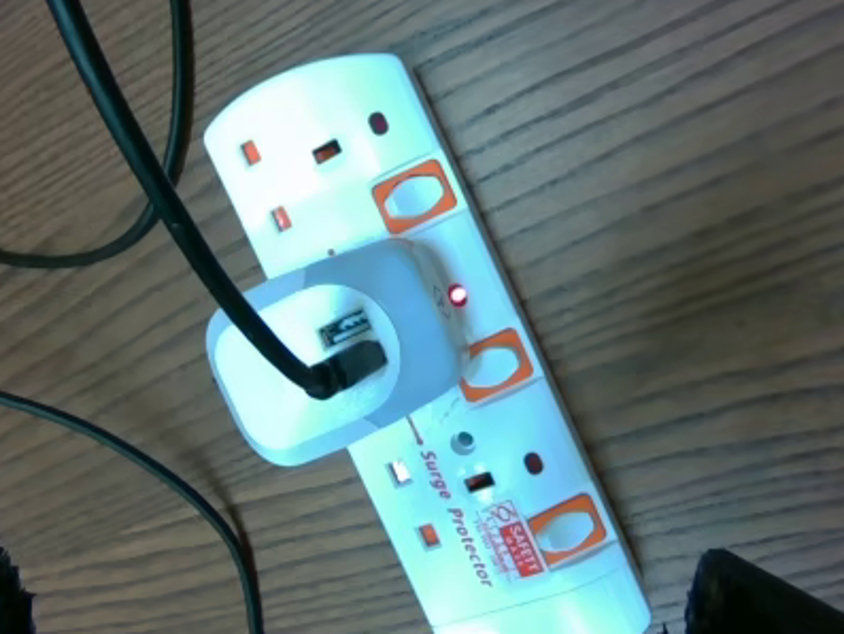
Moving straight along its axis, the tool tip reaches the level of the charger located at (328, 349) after 0.09 m.
